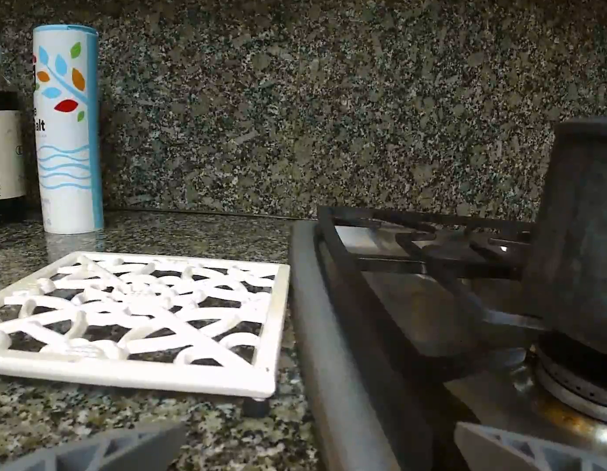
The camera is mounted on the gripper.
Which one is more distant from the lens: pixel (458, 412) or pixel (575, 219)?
pixel (575, 219)

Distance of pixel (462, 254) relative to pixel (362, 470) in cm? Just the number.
26.2

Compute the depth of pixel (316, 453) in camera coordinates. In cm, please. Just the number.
15.2

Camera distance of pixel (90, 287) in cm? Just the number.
25.5

